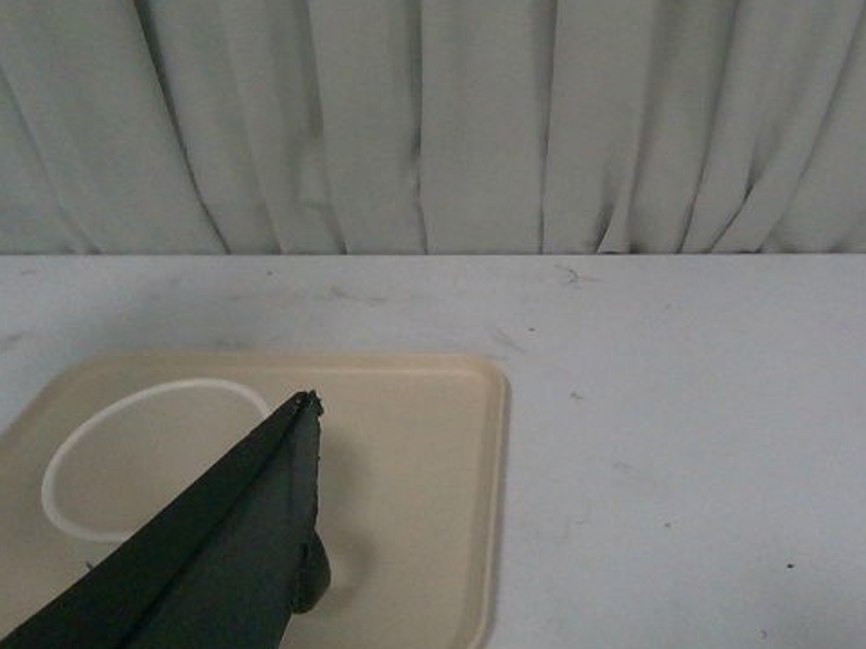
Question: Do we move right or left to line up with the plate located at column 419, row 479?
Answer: left

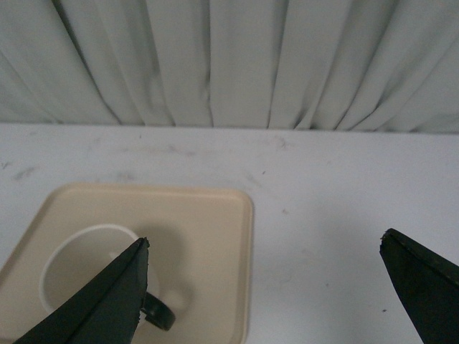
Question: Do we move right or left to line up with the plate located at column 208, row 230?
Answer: left

